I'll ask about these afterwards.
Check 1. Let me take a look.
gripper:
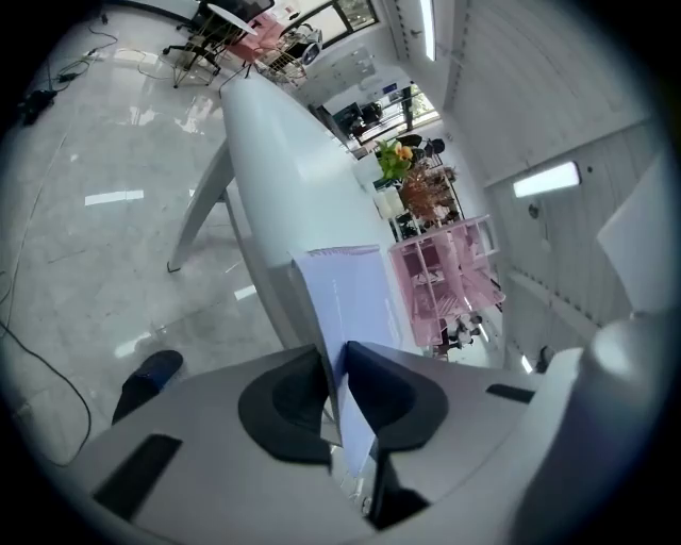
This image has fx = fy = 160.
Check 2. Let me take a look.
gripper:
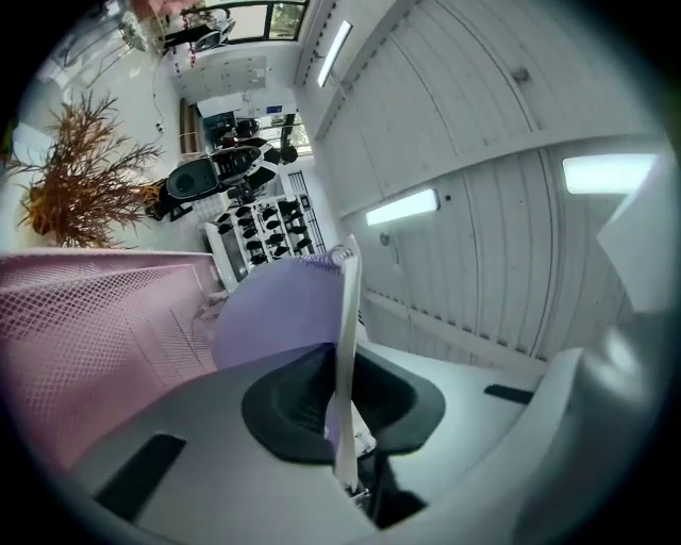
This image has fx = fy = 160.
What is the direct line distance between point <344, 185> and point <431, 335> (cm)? 321 cm
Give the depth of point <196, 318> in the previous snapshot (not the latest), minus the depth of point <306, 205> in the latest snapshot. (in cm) -224 cm
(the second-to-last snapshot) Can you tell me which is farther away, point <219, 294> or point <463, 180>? point <463, 180>
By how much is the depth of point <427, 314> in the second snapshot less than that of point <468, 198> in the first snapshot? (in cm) 399 cm
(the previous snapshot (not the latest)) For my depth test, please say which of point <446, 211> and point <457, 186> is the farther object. point <457, 186>
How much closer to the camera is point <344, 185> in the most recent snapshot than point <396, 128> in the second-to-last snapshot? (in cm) 222 cm
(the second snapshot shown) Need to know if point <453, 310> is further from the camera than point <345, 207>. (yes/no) no
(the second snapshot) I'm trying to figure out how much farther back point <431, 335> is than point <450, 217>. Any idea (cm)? 84 cm
